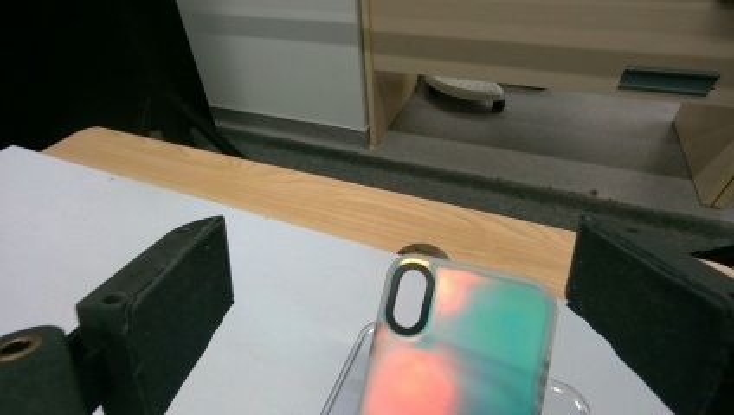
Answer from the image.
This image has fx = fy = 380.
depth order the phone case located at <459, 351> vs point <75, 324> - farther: Point <75, 324>
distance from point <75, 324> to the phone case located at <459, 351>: 283 mm
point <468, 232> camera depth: 349 mm
